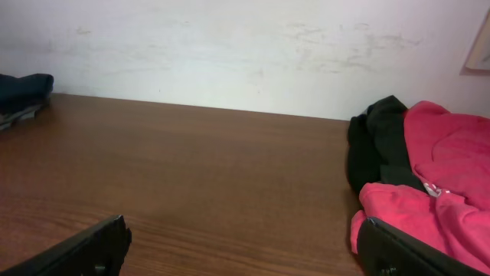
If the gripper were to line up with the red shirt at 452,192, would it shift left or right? Right.
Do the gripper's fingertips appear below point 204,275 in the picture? Nope.
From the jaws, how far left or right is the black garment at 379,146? 24.4 cm to the right.
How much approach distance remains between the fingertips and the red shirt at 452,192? Around 19.0 cm.
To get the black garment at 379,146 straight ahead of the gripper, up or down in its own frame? Down.
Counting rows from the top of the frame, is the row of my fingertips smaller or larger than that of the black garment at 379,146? Larger.
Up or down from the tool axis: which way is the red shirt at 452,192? Down.
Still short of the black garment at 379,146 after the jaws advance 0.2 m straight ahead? Yep.
